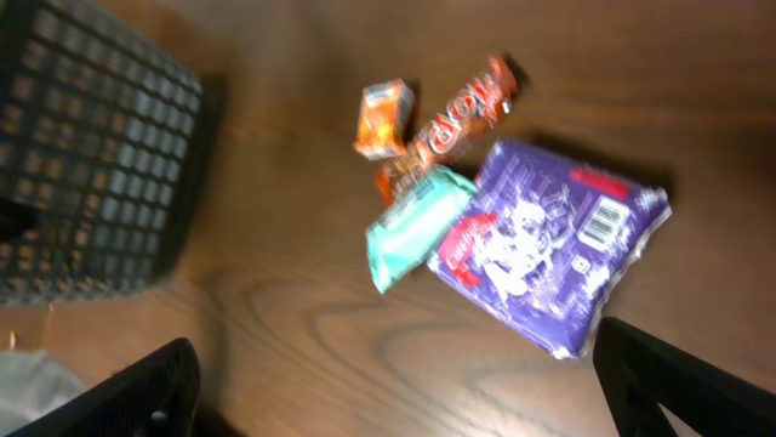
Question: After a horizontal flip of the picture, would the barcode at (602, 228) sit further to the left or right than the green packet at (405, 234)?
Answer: Left

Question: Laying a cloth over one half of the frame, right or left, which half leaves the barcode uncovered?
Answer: Left

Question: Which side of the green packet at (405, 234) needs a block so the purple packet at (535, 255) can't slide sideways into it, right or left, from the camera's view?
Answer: Right

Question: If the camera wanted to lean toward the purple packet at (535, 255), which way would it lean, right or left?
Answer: Right

